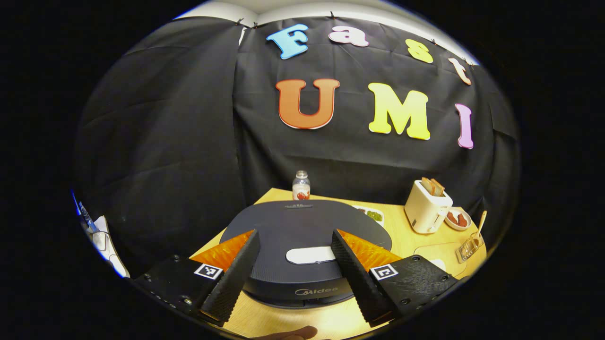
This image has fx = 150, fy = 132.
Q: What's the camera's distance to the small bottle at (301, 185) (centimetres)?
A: Somewhere near 52.5 cm.
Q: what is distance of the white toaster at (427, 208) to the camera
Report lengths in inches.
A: Roughly 13.9 in from the viewpoint.
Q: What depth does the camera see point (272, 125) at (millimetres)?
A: I'd say 750 mm.
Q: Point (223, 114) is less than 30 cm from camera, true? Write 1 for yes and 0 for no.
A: 0
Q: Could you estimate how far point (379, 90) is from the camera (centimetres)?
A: Close to 54.3 cm.
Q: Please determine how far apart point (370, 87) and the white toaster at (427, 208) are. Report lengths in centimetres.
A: My estimate is 62.6 cm.
